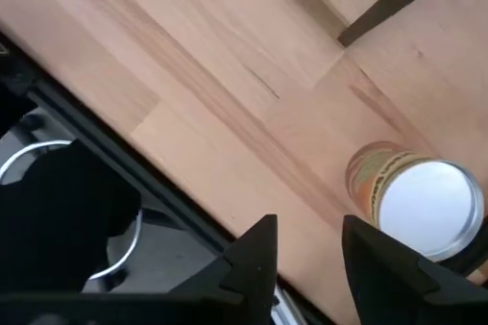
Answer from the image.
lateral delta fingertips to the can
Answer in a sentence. Lining my fingers up with the can takes a sideways move of 67 mm right.
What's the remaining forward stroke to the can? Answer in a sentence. In the pointing direction, the distance still to close between the jaws and the can is 76 mm.
